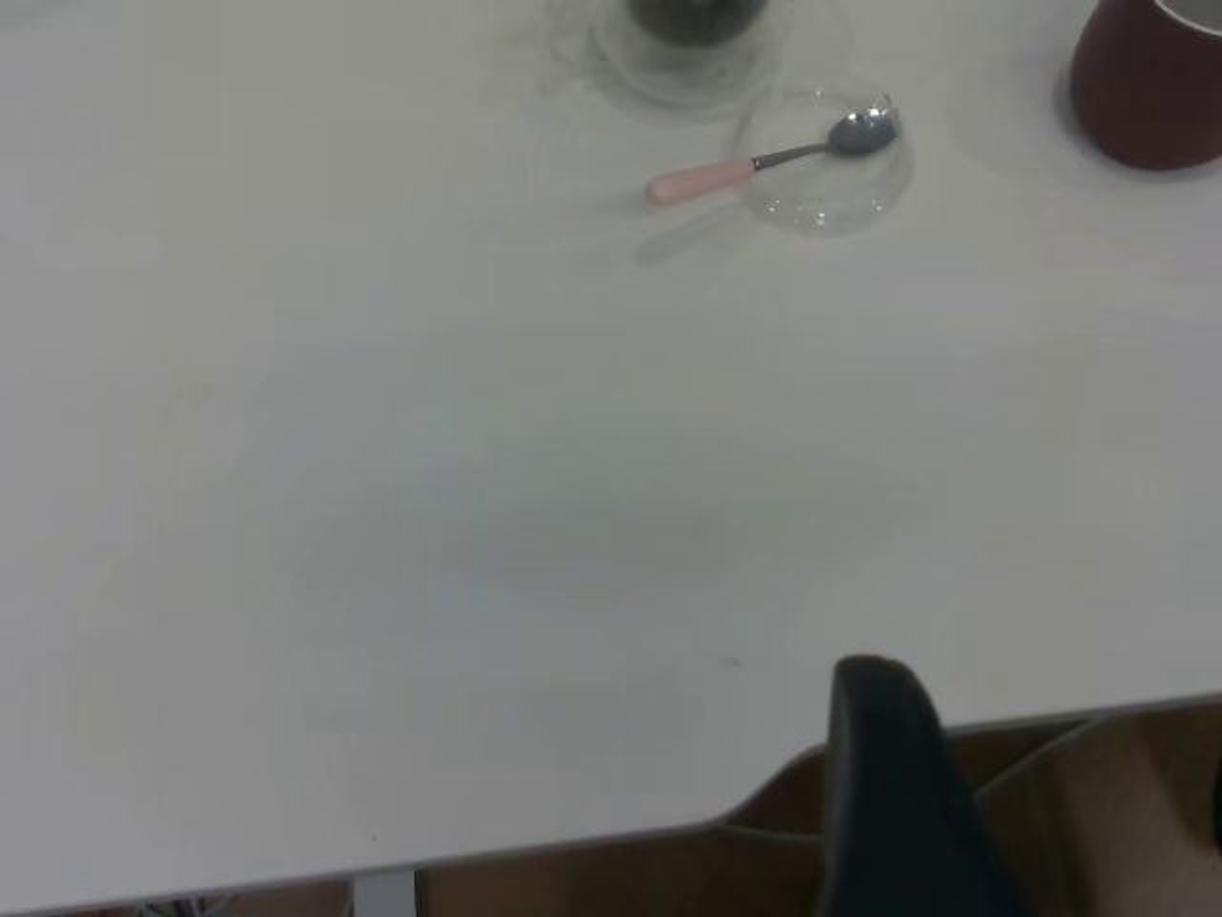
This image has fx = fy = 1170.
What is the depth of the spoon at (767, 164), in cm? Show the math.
Real size ≈ 13.1 cm
Opposite edges: (654, 202), (895, 122)
Size in the image = √((895 − 654)² + (202 − 122)²) = 254 px
Depth = focal length × real size / size in the image = 1170 × 13.1 / 254 = 60.3 cm
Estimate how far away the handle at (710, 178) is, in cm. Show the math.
Real size ≈ 5.6 cm
Opposite edges: (647, 193), (755, 168)
Size in the image = √((755 − 647)² + (193 − 168)²) = 111 px
Depth = focal length × real size / size in the image = 1170 × 5.6 / 111 = 59.0 cm
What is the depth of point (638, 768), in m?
0.46
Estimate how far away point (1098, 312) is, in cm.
54.2
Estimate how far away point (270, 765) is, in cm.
46.4
